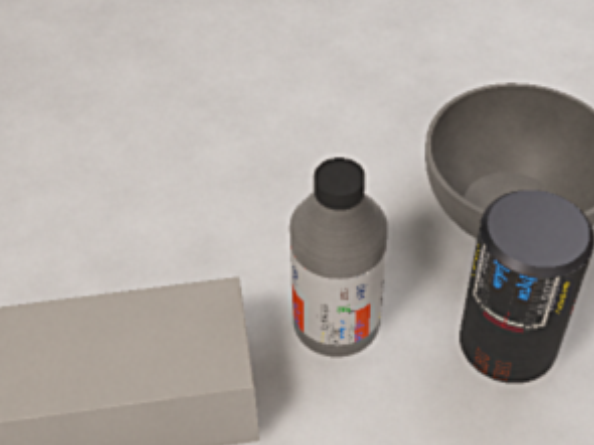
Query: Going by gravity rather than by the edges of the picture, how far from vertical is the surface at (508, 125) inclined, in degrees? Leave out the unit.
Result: 26
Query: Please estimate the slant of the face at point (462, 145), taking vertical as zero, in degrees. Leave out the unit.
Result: 31
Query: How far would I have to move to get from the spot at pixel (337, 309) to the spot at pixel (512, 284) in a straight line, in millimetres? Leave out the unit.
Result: 112
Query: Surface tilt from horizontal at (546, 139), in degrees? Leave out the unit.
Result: 60
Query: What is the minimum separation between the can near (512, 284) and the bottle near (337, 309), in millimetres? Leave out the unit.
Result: 53
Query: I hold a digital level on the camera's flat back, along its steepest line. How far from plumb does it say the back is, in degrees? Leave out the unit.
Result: 50
